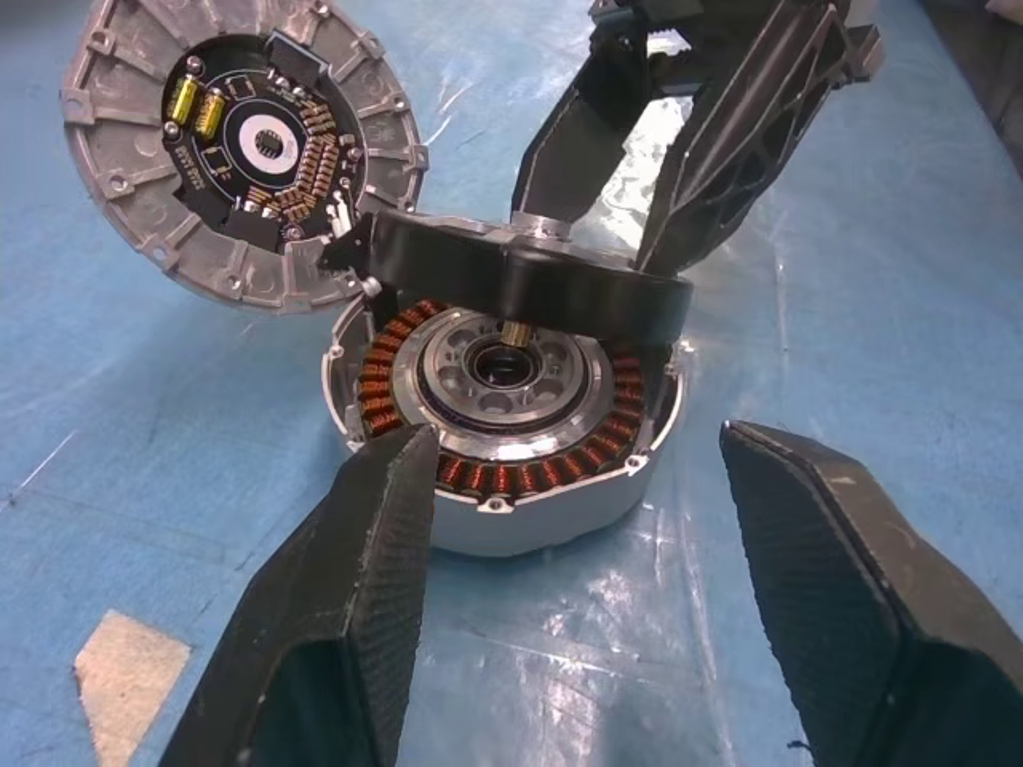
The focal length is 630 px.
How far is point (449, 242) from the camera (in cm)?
12.4
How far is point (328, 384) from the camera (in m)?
0.15
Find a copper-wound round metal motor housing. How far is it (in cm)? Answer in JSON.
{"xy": [552, 424], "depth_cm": 14.8}
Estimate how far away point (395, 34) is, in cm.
37.4
